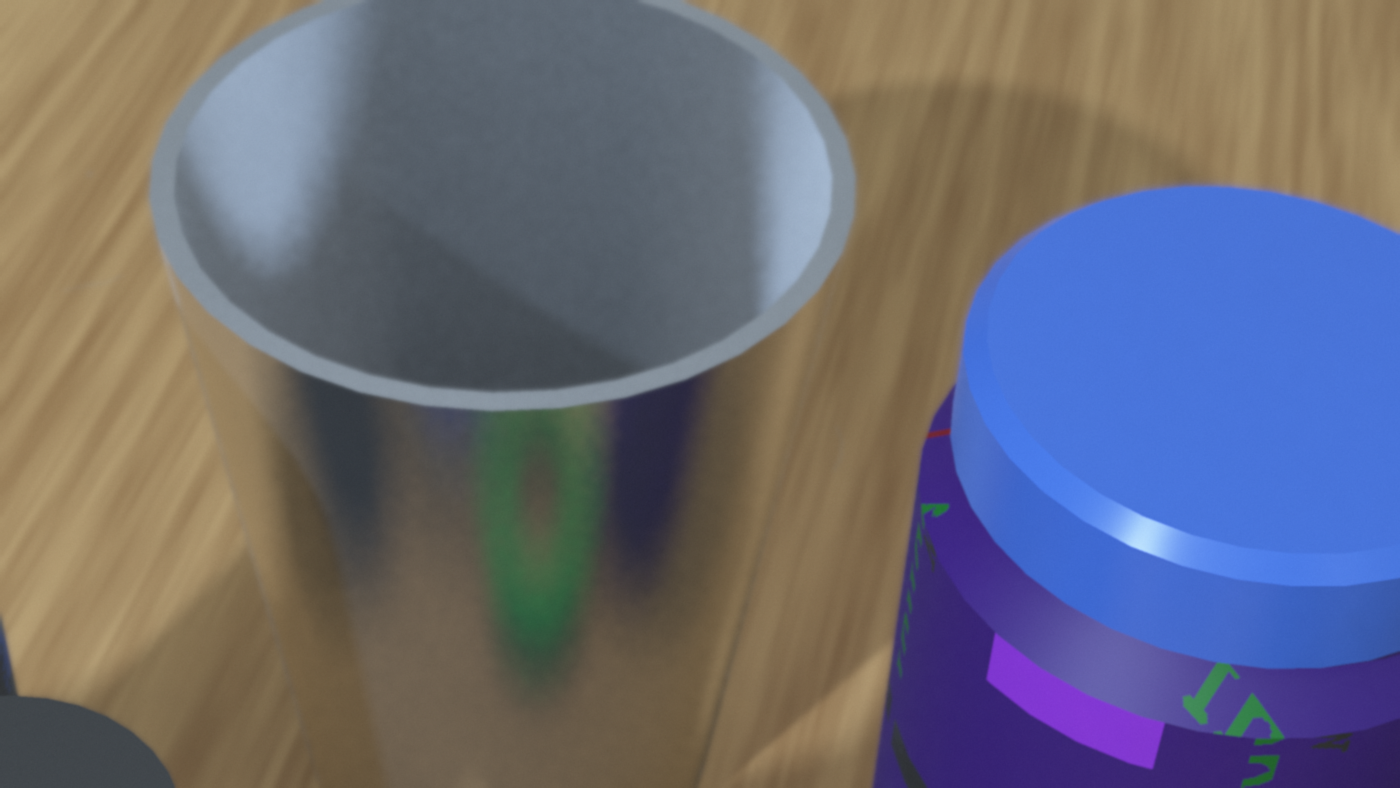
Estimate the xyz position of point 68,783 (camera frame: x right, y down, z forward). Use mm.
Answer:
(-48, 30, 195)

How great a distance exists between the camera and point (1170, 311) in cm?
24.6

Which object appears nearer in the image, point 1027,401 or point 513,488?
point 1027,401

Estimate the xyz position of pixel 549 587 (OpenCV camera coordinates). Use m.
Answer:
(-0.018, 0.024, 0.312)

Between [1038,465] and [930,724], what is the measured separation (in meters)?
0.041

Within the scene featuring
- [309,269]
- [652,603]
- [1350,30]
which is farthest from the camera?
[1350,30]

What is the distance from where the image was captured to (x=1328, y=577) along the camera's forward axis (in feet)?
0.733

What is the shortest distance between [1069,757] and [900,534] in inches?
7.15

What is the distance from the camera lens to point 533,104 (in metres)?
0.357

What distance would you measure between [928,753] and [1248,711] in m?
0.040

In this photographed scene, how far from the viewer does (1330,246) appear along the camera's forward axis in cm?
25.5

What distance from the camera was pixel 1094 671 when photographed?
23.7 cm

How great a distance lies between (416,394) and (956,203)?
22.2 centimetres

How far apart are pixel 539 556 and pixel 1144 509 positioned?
10.0 centimetres

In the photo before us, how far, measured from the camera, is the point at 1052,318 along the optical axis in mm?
245

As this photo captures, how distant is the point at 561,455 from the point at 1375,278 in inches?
3.69

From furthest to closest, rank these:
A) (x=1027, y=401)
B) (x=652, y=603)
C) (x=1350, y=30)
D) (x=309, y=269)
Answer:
1. (x=1350, y=30)
2. (x=309, y=269)
3. (x=652, y=603)
4. (x=1027, y=401)

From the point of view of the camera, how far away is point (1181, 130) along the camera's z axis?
0.510 metres

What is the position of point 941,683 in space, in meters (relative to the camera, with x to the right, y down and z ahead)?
(0.024, 0.029, 0.255)

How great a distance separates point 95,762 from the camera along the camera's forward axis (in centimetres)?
19.7

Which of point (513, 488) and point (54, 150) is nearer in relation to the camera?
point (513, 488)

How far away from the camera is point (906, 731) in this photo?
0.880 ft
